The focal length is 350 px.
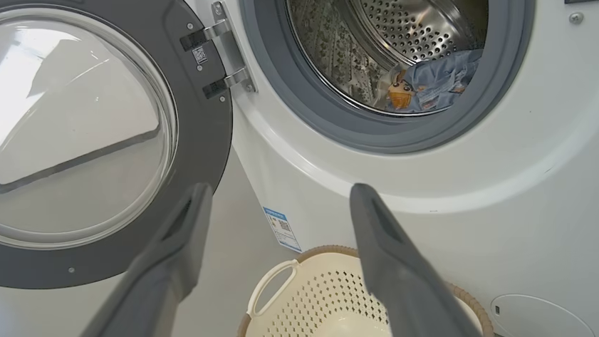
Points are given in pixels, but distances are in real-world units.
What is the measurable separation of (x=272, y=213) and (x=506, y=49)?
474mm

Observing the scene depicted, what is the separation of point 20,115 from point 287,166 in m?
0.338

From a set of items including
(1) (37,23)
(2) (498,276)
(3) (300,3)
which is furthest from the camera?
(3) (300,3)

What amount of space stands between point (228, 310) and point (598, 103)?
67.0 cm

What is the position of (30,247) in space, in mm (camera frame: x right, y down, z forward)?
(-303, 91, 378)

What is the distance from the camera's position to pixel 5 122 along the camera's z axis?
331 mm

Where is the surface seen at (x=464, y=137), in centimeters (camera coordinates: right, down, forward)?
(15.9, -3.0, 35.1)

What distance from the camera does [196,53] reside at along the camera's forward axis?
420 mm

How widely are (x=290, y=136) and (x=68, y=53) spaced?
0.292 m

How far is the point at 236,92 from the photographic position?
501mm

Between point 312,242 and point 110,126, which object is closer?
point 110,126

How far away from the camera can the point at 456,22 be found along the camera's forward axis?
526mm

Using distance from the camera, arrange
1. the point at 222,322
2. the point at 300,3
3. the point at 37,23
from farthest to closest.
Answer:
the point at 222,322
the point at 300,3
the point at 37,23

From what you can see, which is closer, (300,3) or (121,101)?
(121,101)

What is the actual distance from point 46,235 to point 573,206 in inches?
20.61

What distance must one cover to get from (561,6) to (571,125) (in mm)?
89

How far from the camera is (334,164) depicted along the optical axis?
0.483 metres

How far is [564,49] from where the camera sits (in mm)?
254

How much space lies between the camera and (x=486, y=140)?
33.7 cm

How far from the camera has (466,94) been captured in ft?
1.040

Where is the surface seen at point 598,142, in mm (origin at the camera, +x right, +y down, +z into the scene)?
(216, -19, 265)

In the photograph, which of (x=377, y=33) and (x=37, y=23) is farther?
(x=377, y=33)

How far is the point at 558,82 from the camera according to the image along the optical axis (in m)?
0.270
